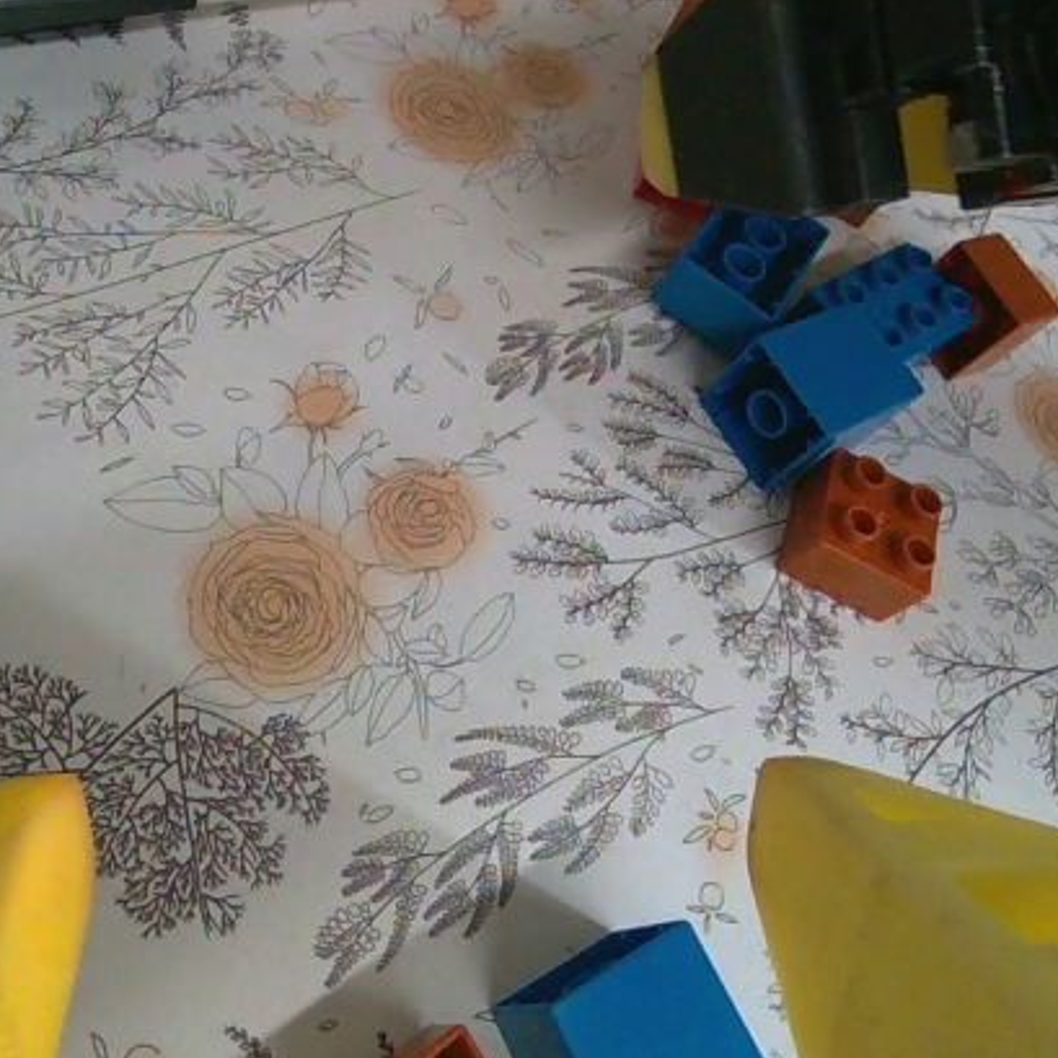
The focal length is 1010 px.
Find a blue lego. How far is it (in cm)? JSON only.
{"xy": [735, 280], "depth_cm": 28.1}
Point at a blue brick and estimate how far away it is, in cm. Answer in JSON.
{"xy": [821, 381], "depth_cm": 25.5}
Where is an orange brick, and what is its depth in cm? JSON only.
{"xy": [862, 536], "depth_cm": 24.3}
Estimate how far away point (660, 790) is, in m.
0.225
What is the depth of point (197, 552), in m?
0.225
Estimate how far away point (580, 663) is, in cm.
23.5
